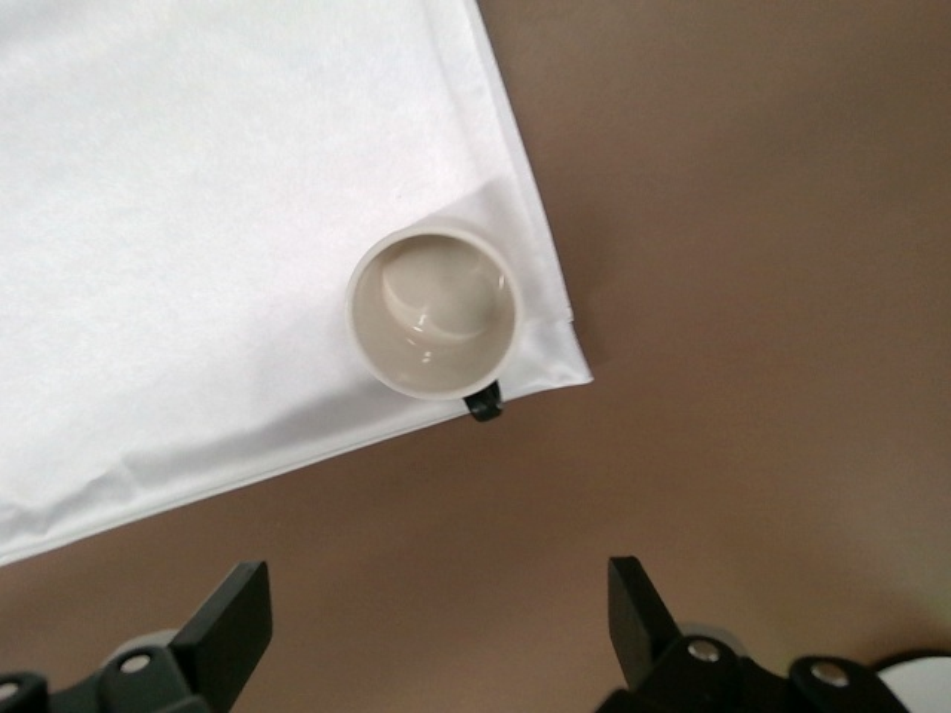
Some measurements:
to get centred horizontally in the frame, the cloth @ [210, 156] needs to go right.
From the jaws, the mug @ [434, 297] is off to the left as seen in the photo.
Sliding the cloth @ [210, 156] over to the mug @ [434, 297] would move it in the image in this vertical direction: down.
